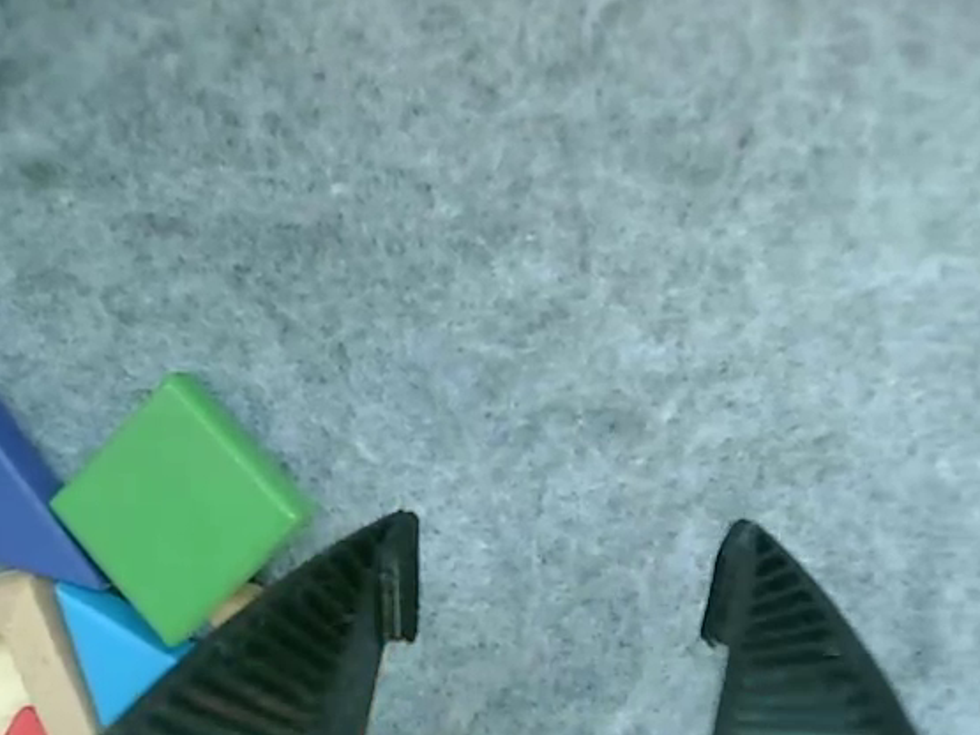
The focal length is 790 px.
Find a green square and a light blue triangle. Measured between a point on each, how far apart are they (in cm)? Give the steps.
Green square: pixel (179, 507), depth ≈ 14.1 cm
Light blue triangle: pixel (120, 654), depth ≈ 15.1 cm
Gap in the image plane ≈ 3.3 cm
Depth gap = 15.1 - 14.1 = 1.0 cm
Total distance = √(gap in the image plane² + depth gap²) = √(3.3² + 1.0²) = 3.4 cm
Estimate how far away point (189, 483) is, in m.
0.140
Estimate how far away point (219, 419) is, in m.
0.142
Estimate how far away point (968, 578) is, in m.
0.145
